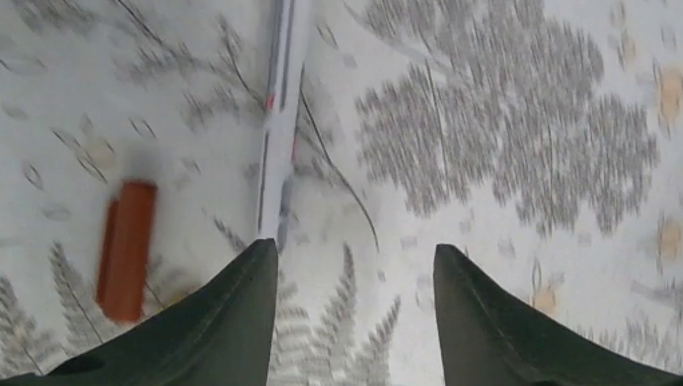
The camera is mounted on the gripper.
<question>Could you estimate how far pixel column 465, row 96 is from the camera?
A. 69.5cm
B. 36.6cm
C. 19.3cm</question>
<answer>C</answer>
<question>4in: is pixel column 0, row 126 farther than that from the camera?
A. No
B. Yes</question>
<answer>B</answer>
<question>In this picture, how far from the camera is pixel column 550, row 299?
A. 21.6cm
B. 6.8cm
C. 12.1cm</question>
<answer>A</answer>
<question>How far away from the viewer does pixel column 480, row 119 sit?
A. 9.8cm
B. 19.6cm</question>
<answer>B</answer>
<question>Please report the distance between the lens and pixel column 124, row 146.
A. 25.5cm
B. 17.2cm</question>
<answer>B</answer>
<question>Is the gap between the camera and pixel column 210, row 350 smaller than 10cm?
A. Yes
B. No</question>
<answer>A</answer>
